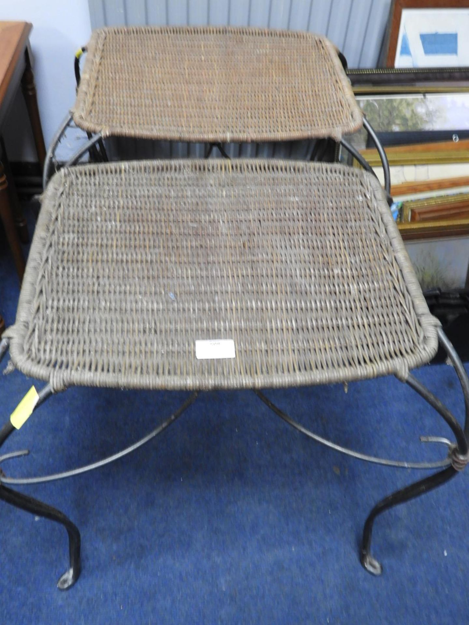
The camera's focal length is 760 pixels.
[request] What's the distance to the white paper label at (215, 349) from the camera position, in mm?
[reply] 892 mm
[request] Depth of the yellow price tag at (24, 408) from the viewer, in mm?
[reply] 853 mm
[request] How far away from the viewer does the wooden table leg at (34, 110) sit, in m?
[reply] 1.474 m
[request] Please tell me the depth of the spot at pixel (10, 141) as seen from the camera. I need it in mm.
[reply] 1638 mm
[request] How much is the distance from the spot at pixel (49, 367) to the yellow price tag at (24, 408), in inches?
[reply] 2.1 in
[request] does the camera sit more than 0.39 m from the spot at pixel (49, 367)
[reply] yes
